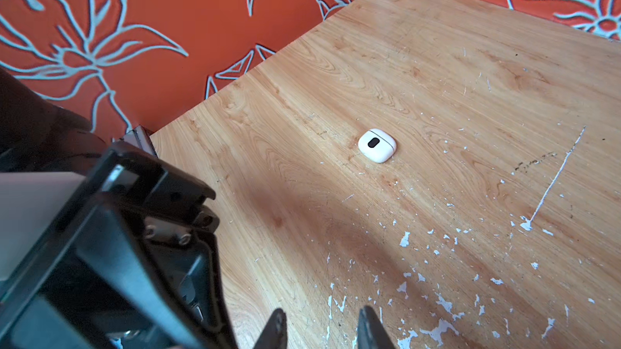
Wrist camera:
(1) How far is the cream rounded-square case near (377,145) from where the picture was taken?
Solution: About 38.5 centimeters
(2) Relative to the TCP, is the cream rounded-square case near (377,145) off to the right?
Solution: Yes
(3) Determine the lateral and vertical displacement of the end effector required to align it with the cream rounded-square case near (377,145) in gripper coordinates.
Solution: Right by 8.5 centimeters, then down by 5.3 centimeters
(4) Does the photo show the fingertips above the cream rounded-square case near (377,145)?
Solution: No
